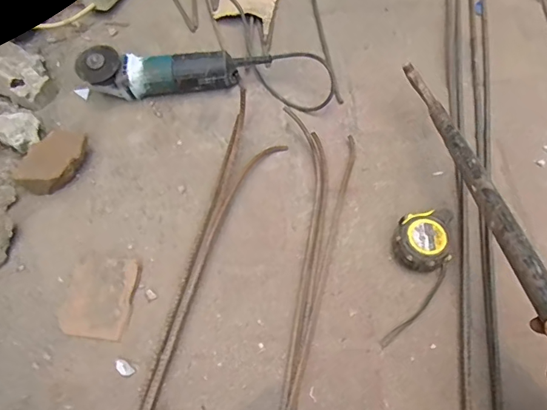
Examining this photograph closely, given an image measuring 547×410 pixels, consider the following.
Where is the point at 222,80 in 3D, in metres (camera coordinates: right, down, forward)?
(-0.087, -0.214, 0.767)

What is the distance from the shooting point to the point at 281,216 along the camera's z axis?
2.160 ft

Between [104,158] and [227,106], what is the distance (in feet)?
0.735

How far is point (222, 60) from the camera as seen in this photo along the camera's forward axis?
0.753 metres

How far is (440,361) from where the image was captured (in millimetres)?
542

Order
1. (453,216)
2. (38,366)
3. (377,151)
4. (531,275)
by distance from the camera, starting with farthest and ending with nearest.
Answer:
(377,151), (453,216), (38,366), (531,275)

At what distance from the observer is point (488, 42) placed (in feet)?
2.590

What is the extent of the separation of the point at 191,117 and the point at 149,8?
1.060ft

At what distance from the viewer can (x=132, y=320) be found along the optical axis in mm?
592

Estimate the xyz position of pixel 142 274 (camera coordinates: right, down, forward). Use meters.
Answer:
(-0.184, 0.098, 0.628)

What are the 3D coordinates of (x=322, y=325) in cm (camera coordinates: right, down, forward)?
(6.2, 15.1, 56.1)

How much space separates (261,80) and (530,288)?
543 millimetres

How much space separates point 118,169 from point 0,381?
0.338m

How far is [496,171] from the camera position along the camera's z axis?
2.224 ft

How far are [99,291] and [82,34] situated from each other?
21.85 inches

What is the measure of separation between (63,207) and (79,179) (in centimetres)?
5.4

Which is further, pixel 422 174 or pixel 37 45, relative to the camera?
pixel 37 45

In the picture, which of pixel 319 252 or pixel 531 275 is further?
pixel 319 252

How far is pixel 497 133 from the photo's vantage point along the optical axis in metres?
0.699

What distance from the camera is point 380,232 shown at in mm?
632

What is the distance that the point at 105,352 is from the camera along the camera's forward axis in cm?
56.9

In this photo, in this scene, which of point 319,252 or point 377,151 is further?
point 377,151

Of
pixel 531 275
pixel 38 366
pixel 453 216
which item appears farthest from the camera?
pixel 453 216
